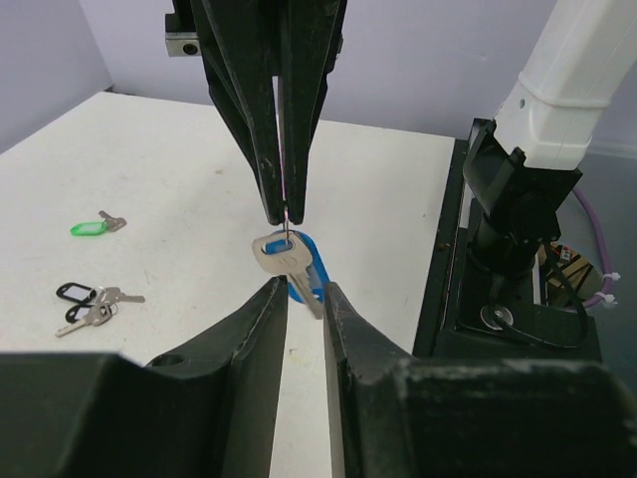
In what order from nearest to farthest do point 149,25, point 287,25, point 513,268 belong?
point 287,25 → point 513,268 → point 149,25

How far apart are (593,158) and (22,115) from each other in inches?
36.12

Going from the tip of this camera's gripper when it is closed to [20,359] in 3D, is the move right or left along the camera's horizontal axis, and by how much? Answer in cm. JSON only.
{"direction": "left", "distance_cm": 2.1}

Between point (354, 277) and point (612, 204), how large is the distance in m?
0.346

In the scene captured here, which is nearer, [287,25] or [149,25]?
[287,25]

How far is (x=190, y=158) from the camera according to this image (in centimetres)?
60.3

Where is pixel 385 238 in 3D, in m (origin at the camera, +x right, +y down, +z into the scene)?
(0.082, -0.006, 0.464)

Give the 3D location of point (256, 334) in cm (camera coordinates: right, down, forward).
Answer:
(-1.4, 2.1, 9.1)

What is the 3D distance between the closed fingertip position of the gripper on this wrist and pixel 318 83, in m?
0.074

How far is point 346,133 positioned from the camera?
63.0cm

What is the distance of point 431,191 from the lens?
1.707ft

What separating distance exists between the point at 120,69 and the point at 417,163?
0.642m

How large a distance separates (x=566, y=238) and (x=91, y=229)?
0.585 meters

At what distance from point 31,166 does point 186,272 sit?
0.377 meters

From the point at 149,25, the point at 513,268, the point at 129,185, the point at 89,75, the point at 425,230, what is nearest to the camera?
the point at 513,268

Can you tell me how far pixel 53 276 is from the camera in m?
0.446

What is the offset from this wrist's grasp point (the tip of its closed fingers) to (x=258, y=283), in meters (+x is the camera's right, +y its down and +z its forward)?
(-0.058, 0.026, 0.276)

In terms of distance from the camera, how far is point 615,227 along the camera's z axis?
458 mm

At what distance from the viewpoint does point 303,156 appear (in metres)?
0.145

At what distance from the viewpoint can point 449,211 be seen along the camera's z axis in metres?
0.493

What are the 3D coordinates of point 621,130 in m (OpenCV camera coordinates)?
(0.442, -0.163, 0.560)

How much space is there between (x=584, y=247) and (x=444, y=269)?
170 millimetres

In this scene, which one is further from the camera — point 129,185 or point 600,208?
point 129,185

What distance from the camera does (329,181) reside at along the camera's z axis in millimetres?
545

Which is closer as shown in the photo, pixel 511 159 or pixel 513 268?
pixel 511 159

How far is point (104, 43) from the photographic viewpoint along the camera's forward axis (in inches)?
30.19

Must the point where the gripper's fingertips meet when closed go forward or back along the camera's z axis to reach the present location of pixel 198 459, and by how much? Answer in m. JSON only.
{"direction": "back", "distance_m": 0.093}
